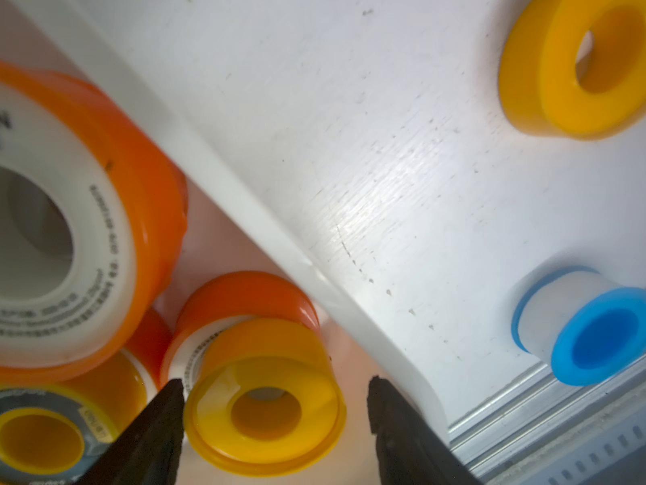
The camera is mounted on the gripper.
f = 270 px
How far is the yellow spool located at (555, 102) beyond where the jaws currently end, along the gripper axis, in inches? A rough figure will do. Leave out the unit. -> 2
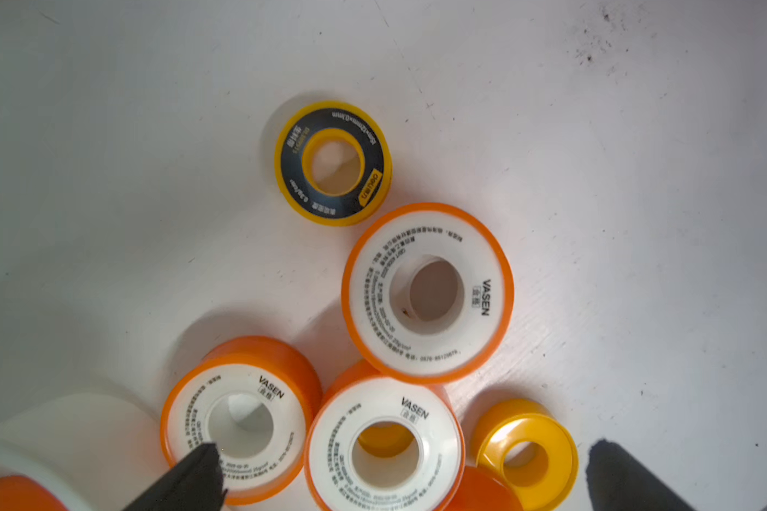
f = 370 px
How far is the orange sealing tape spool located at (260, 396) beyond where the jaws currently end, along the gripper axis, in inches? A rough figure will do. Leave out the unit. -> 3
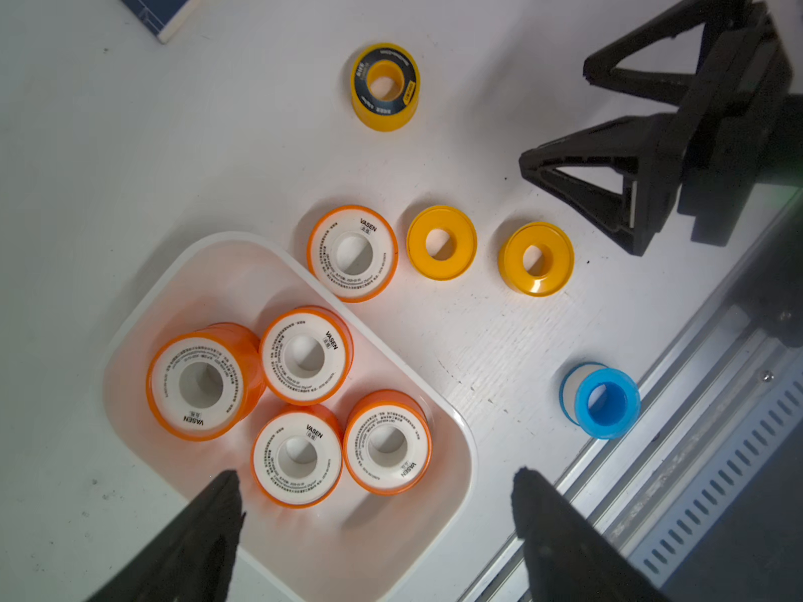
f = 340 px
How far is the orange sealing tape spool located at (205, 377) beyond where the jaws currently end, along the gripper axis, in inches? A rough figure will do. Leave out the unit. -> 5
